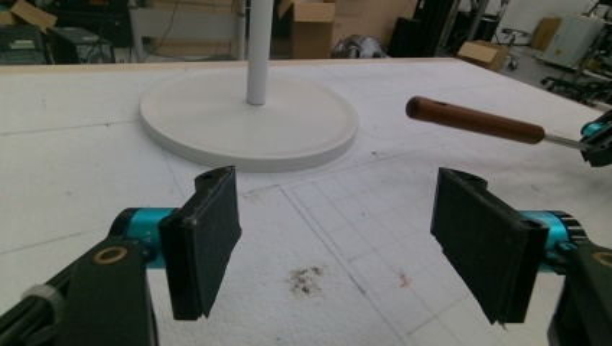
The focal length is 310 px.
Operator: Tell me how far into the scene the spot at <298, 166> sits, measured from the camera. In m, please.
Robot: ~0.25 m
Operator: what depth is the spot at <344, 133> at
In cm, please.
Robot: ~29 cm
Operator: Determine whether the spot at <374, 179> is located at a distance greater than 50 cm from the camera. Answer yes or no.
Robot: no
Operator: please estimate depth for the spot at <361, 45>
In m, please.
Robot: ~2.50 m
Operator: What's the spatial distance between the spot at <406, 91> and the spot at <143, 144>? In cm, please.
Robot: ~36 cm
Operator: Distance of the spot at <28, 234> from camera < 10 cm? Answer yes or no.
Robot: no
